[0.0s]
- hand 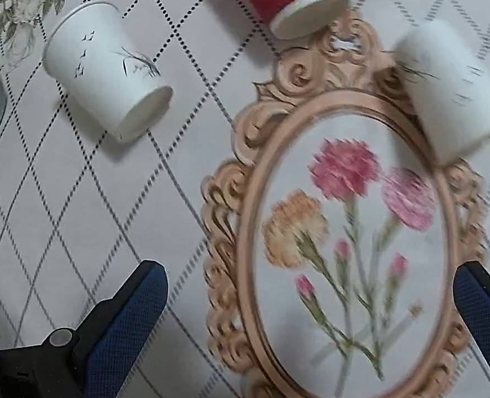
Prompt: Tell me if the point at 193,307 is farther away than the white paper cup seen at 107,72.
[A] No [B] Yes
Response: [B]

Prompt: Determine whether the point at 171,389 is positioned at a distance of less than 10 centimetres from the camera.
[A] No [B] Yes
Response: [A]

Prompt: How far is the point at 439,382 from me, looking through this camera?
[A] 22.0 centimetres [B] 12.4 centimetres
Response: [A]

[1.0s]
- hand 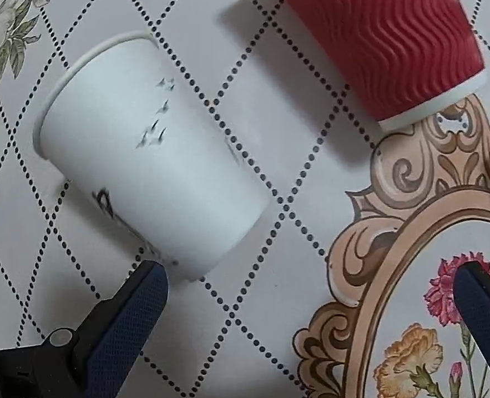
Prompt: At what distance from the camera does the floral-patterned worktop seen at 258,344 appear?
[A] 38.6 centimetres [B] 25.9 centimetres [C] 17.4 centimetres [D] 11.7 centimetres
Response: [C]

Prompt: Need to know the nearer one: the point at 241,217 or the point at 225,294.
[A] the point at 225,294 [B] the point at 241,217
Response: [B]

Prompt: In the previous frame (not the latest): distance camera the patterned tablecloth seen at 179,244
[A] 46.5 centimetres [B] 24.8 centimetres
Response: [B]

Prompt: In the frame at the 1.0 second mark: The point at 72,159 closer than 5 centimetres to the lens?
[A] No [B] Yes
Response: [A]

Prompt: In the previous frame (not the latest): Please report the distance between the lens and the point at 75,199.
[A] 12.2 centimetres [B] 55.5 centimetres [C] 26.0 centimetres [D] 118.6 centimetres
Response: [C]

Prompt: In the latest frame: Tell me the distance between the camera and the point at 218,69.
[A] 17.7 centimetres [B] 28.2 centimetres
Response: [A]

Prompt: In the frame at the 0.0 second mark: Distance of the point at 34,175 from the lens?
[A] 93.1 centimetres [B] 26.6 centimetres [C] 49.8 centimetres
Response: [B]

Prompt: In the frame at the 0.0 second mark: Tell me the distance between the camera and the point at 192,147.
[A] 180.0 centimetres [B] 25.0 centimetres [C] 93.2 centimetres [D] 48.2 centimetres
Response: [B]

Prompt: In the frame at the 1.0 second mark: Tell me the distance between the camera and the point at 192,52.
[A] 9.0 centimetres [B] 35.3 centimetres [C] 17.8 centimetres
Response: [C]

